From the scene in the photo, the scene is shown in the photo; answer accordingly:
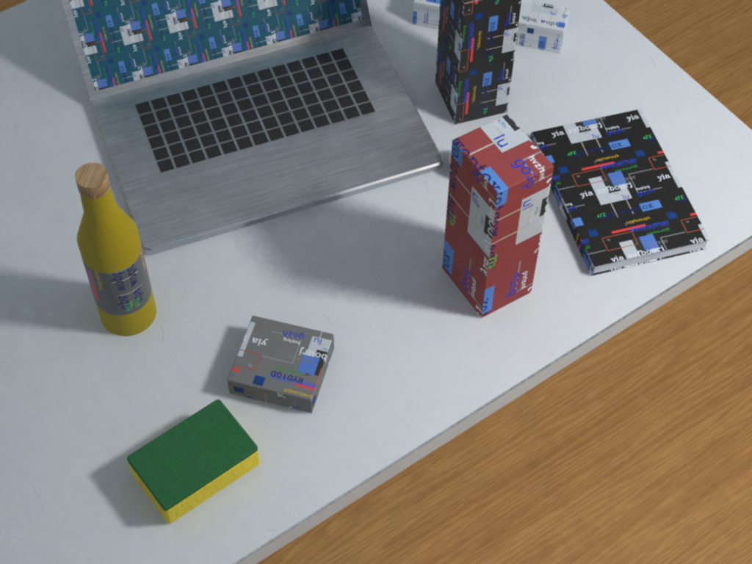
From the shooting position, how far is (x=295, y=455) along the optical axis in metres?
1.31

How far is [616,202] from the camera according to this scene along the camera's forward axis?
4.835ft

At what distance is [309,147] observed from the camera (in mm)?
1525

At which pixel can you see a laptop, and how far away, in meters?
[242, 109], 1.557 meters

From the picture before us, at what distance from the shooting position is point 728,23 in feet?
8.27

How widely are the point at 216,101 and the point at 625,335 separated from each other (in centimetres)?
86.0

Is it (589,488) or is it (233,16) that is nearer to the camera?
(233,16)

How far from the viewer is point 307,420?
4.373ft

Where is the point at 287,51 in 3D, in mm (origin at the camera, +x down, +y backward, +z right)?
(-283, -1613, -109)

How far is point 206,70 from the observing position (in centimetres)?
159.5

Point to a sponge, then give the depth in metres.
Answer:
(194,460), 1.266 metres

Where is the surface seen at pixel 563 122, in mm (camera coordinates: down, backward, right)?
(-190, -1566, 224)

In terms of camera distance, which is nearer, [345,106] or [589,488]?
[345,106]

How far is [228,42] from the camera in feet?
5.22

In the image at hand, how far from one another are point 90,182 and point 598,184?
1.921 ft

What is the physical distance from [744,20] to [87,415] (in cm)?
168.2

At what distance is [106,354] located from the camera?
137.7 centimetres

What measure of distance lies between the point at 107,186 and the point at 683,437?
3.652 feet

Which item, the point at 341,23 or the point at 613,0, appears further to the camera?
the point at 613,0
